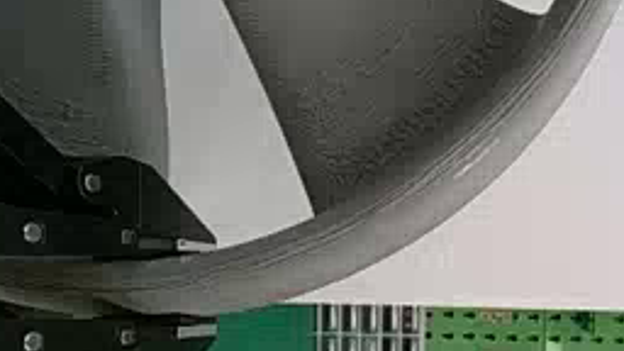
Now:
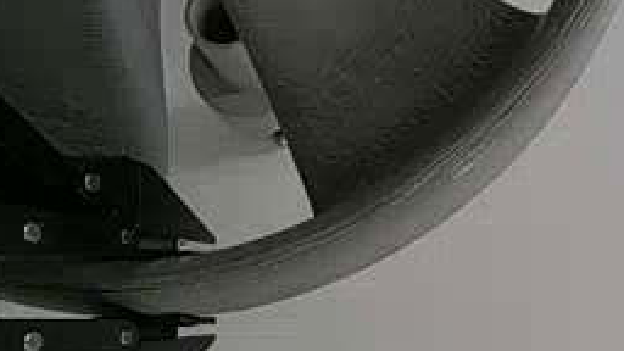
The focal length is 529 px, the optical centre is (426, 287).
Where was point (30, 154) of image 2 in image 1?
on the gripper
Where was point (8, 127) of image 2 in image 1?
on the gripper
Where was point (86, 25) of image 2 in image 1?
moved
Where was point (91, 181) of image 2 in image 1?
on the gripper
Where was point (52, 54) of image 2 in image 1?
moved
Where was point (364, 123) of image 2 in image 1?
moved
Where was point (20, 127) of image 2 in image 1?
on the gripper
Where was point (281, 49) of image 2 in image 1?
moved
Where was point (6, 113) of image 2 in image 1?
on the gripper
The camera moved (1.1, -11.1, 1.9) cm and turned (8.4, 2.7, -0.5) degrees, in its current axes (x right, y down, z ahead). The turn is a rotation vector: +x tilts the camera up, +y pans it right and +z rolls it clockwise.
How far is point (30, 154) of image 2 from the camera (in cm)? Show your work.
Match in image 1: it moves with the camera, so can't triangulate
Depth ≈ 10.4 cm
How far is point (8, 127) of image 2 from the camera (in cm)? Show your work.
Match in image 1: it moves with the camera, so can't triangulate
Depth ≈ 10.1 cm
